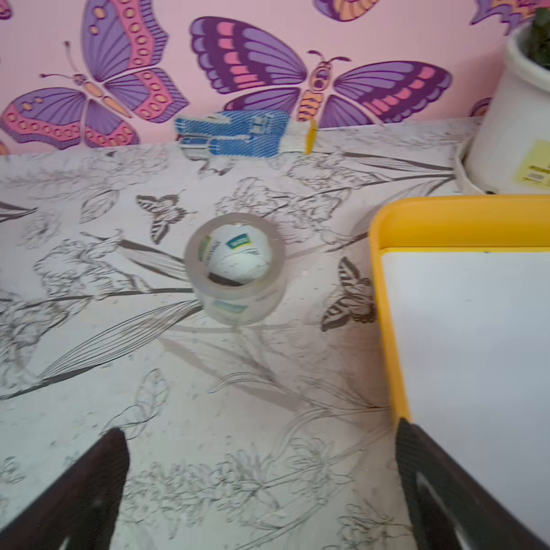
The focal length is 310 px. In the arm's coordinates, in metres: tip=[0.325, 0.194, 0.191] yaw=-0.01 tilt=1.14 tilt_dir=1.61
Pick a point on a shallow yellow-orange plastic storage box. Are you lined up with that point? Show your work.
Shallow yellow-orange plastic storage box: at (497, 221)
Spot straight below the gripper: (289, 498)
Error right in the picture ≈ 0.216 m
Error up in the picture ≈ 0.206 m
Picture right, in the arm's axes = (cos(yaw), sin(yaw)) = (cos(-0.01), sin(-0.01)) = (1.000, -0.010)
Picture up, in the arm's axes = (-sin(yaw), cos(yaw)) = (0.010, 1.000)
Move = error right · picture right + error up · picture up = 0.216 · (1.000, -0.010) + 0.206 · (0.010, 1.000) = (0.218, 0.204) m
Goal = tip + move = (0.325, 0.194) + (0.218, 0.204) = (0.543, 0.398) m
Length of the move = √(0.218² + 0.204²) = 0.299 m
Lined up (within 0.02 m)? 0.299 ≥ 0.02, so no
